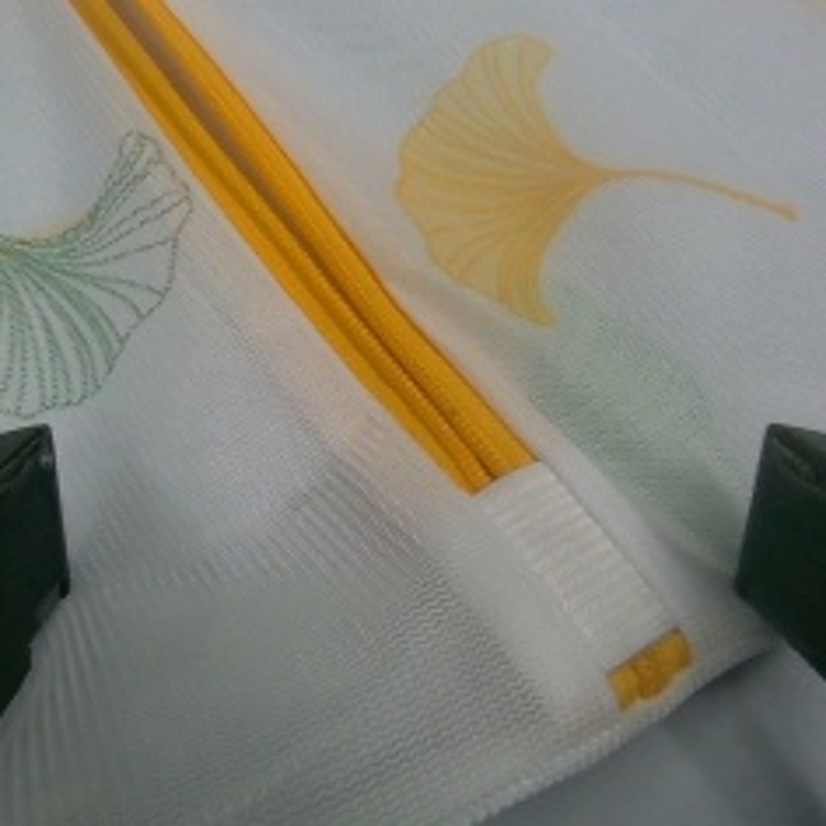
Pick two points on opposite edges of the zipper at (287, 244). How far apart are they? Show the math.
Actual size ≈ 1.3 cm
Edge pixels: (266, 262), (326, 213)
Size in the image = sqrt((326 - 266)^2 + (262 - 213)^2) = 77 px
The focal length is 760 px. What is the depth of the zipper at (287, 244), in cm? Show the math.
Depth = focal length * actual size / size in the image = 760 * 1.3 / 77 = 12.8 cm
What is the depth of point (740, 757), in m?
0.09
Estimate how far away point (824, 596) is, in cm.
7.3
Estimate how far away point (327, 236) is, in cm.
11.7
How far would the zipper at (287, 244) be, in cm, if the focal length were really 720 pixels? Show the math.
Depth = focal length * actual size / size in the image = 720 * 1.3 / 77 = 12.2 cm
